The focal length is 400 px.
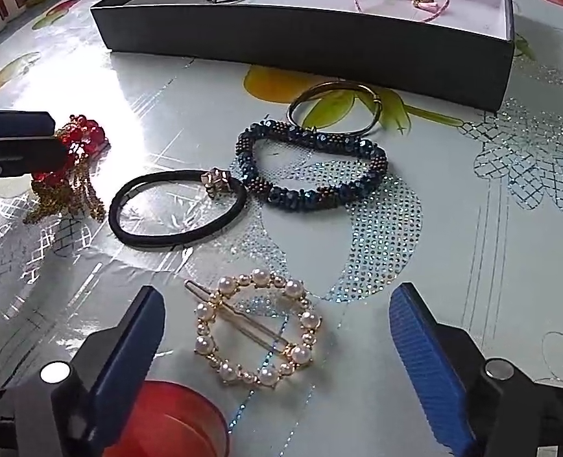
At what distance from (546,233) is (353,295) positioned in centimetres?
8.4

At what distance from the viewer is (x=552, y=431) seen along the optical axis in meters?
0.060

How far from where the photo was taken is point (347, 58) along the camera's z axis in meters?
0.199

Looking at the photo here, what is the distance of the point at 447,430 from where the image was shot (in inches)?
2.78

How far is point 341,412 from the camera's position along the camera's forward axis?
0.357 feet

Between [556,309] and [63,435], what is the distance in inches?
5.84

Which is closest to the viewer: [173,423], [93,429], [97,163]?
[93,429]

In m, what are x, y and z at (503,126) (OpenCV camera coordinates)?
(0.112, -0.049, 0.175)

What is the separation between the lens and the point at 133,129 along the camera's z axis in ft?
0.678

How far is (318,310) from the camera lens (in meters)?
0.131

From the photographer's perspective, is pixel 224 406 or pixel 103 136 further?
pixel 103 136

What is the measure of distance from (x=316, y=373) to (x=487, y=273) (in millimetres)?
70

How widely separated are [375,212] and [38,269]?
0.146 metres

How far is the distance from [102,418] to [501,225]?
0.147 m

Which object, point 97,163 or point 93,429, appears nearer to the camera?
point 93,429

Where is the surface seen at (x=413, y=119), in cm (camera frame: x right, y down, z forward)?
(6.5, -5.3, 18.4)

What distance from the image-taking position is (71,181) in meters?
0.183

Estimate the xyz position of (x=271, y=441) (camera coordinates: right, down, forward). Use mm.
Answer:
(-3, 63, 105)

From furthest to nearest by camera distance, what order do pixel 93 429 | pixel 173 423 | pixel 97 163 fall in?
pixel 97 163 > pixel 173 423 > pixel 93 429

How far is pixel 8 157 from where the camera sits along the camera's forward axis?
0.148 m

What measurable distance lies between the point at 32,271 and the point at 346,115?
0.167 m

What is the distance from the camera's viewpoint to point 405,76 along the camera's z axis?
0.191m
